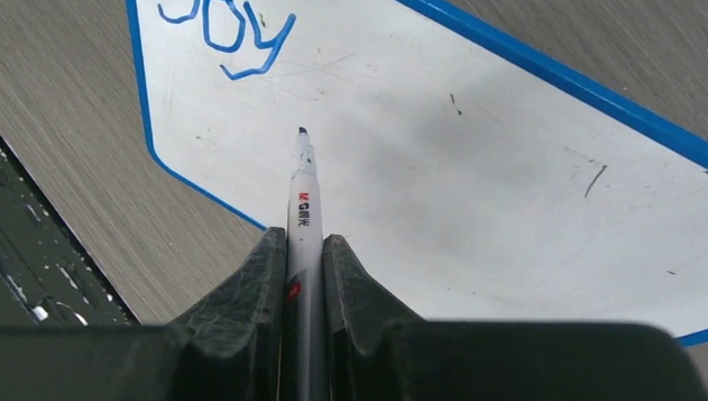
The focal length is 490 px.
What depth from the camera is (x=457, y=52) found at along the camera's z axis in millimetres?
167

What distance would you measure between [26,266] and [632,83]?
46.2cm

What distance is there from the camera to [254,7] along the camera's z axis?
18.9 cm

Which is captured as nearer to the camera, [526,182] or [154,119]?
[526,182]

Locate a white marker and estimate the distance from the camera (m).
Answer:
(303, 212), 0.140 m

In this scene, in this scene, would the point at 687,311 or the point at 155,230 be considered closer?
the point at 687,311

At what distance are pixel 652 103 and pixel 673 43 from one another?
42 millimetres

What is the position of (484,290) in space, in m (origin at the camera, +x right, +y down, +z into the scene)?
(0.068, 0.047, 0.264)

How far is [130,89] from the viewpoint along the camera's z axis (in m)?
0.35

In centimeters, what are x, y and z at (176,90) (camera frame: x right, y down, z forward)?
(-9.7, -6.0, 25.5)

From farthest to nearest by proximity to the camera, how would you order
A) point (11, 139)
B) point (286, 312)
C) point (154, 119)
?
point (11, 139), point (154, 119), point (286, 312)

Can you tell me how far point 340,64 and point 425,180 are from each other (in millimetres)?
65

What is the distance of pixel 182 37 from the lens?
0.22m

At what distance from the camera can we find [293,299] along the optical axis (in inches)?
4.55

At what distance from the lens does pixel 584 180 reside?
184 millimetres

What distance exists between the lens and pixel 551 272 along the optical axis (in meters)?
0.23

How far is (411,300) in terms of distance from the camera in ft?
1.01

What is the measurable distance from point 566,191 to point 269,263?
12.9cm
